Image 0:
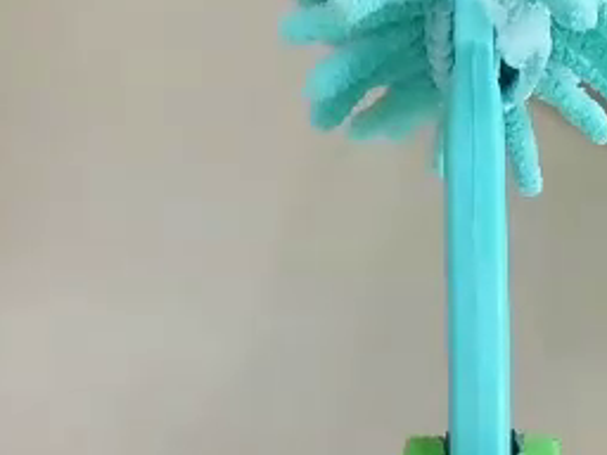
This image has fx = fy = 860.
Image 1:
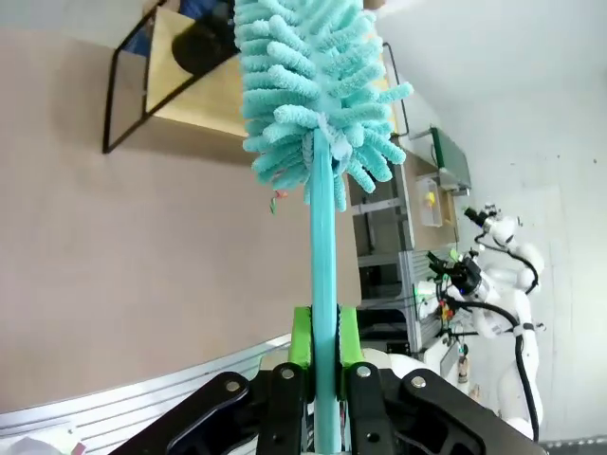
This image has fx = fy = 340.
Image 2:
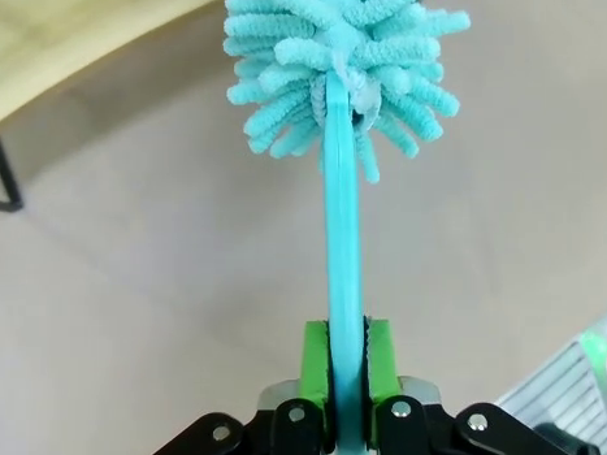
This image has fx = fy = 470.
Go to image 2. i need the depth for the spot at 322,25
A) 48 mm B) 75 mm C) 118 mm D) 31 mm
C) 118 mm
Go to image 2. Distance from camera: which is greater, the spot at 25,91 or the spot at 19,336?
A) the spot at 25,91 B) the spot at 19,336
B) the spot at 19,336
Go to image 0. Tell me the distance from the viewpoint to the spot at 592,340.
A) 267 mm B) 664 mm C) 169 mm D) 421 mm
B) 664 mm
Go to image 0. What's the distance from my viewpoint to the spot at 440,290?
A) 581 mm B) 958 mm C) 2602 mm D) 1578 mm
A) 581 mm
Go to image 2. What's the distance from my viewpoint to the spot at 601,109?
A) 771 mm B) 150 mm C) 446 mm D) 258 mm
C) 446 mm
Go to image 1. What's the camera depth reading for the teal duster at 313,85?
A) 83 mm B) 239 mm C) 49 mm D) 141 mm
D) 141 mm
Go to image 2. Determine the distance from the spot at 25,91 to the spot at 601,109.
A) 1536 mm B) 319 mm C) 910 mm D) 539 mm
D) 539 mm
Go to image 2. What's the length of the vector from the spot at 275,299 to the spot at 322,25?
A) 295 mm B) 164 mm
A) 295 mm
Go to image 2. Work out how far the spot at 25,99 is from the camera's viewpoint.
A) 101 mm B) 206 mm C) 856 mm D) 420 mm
B) 206 mm
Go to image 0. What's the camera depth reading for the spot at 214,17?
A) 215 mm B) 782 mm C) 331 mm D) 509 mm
D) 509 mm
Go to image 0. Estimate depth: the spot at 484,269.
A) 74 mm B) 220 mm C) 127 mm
C) 127 mm
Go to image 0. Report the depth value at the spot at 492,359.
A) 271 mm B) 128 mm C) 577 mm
B) 128 mm
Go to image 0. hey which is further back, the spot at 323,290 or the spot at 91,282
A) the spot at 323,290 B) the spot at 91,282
A) the spot at 323,290
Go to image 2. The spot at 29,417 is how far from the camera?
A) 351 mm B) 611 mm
A) 351 mm
